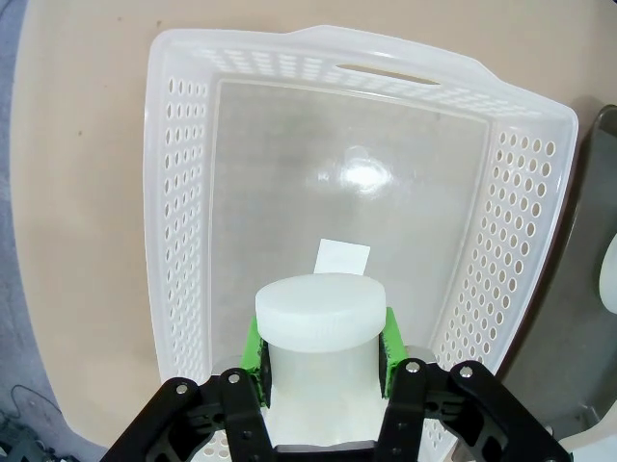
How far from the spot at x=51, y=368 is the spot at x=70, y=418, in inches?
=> 3.3 in
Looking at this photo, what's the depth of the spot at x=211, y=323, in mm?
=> 250 mm
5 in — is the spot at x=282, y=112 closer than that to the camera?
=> Nope
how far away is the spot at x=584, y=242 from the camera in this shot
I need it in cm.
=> 24.1 cm
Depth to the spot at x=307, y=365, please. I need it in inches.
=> 4.7 in
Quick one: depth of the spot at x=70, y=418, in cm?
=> 29.9 cm
